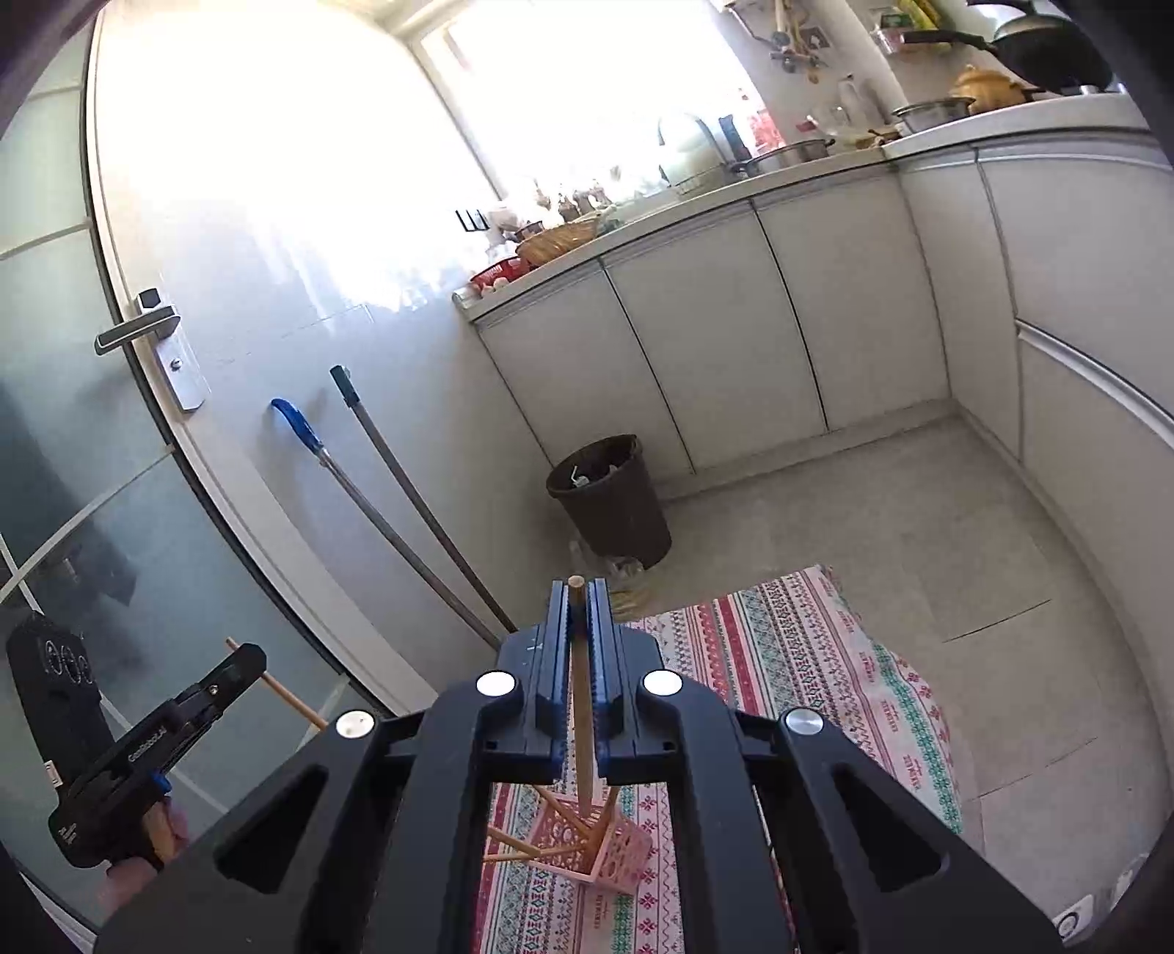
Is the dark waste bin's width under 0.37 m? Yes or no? yes
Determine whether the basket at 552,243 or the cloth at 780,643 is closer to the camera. cloth
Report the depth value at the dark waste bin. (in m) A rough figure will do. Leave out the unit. 1.08
